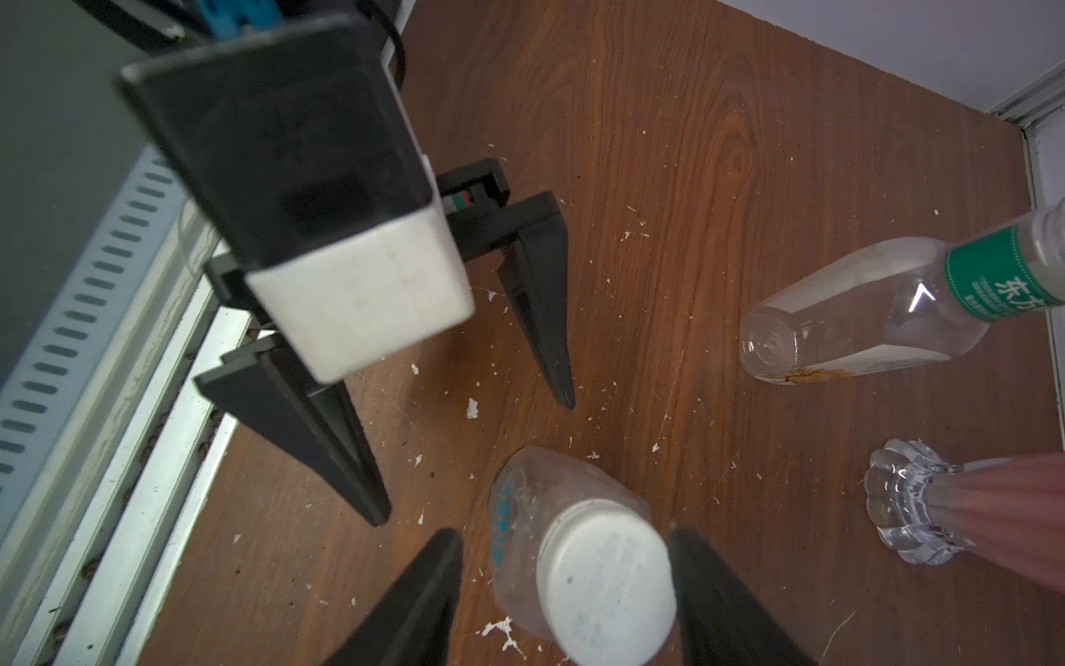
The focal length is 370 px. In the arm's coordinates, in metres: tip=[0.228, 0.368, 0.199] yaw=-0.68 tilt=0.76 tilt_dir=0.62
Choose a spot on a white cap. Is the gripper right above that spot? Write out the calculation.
White cap: pixel (605, 588)
Spot straight below the gripper: (490, 482)
Offset right in the picture ≈ 0.020 m
Offset up in the picture ≈ -0.015 m
Picture right, in the arm's axes = (cos(yaw), sin(yaw)) = (cos(-0.68), sin(-0.68)) = (0.778, -0.629)
Picture up, in the arm's axes = (-sin(yaw), cos(yaw)) = (0.629, 0.778)
Move = offset right * picture right + offset up * picture up = 0.020 * (0.778, -0.629) + (-0.015) * (0.629, 0.778) = (0.006, -0.024) m
Goal = tip + move = (0.228, 0.368) + (0.006, -0.024) = (0.234, 0.344) m
Distance to move = sqrt(0.006^2 + (-0.024)^2) = 0.025 m
Lined up (within 0.02 m)? 0.025 >= 0.02, so no
